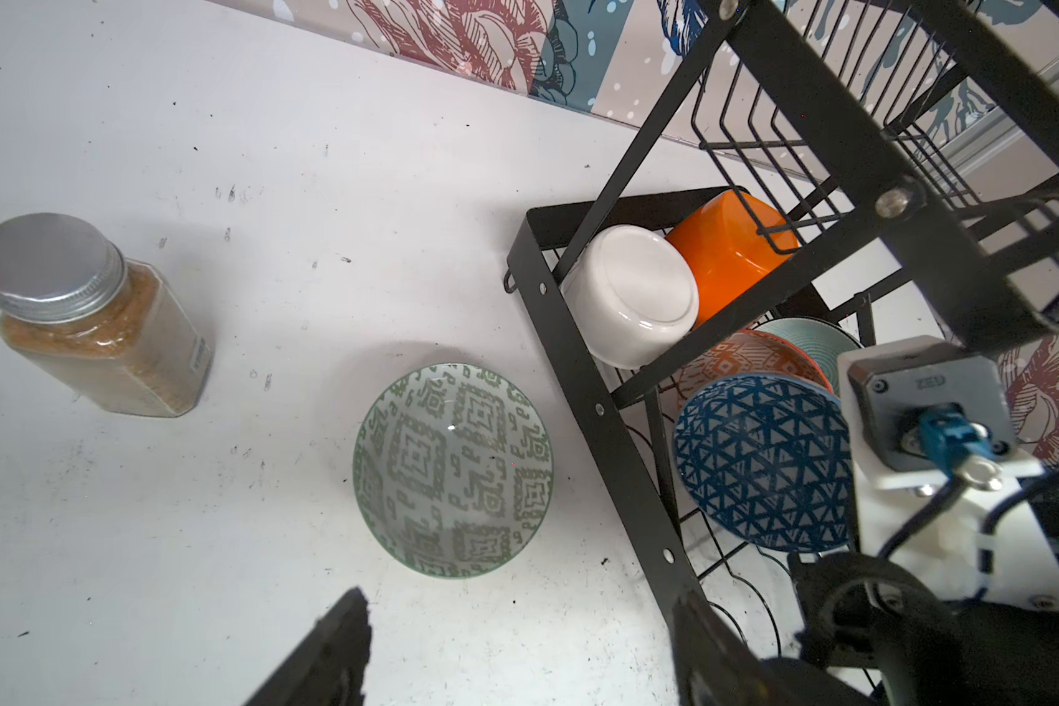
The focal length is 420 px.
**Hit the spice jar from its right side, as seen in the image: would it move toward the picture's middle?**
no

**After spinning the image half a turn, is the spice jar on the right-hand side?**
yes

